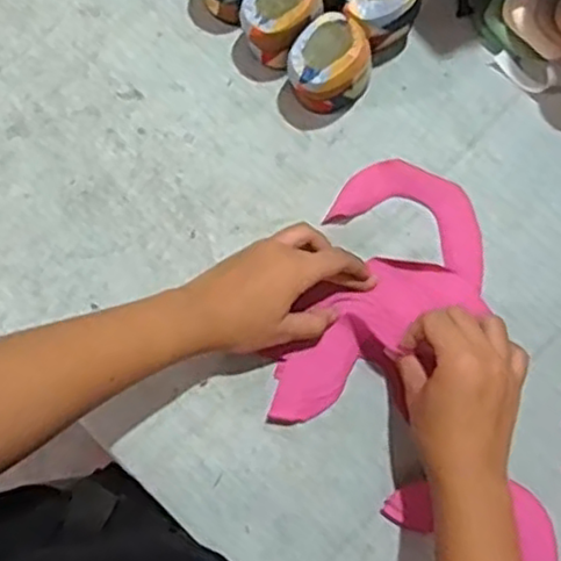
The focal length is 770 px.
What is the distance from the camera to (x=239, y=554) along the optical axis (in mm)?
529

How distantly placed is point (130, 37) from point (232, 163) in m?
0.13

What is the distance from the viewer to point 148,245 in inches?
22.45

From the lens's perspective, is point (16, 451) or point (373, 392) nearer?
point (16, 451)

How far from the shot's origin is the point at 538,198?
59.2 cm

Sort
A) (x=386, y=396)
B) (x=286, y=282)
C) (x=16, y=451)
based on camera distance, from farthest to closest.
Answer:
(x=386, y=396) → (x=286, y=282) → (x=16, y=451)

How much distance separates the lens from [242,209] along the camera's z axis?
0.58 m

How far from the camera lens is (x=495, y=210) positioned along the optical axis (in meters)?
0.59

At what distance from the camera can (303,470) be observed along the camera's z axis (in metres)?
0.55

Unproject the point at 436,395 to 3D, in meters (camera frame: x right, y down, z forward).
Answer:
(0.096, 0.070, 0.476)

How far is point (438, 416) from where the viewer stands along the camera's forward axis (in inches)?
18.51

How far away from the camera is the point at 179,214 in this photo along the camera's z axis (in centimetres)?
57.8

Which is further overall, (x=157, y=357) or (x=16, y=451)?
(x=157, y=357)

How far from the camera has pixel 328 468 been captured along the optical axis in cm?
54.6

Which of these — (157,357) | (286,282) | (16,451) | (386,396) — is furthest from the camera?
(386,396)

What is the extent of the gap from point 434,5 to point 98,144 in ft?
0.97

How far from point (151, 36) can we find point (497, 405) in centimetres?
38.1

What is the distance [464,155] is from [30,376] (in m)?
0.37

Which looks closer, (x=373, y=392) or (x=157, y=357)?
(x=157, y=357)

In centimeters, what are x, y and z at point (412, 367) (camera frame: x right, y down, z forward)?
(8.9, 5.8, 52.0)

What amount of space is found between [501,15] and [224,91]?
0.23 m

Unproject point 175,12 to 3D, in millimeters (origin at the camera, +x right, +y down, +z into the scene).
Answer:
(-85, -218, 612)

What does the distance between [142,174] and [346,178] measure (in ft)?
0.52
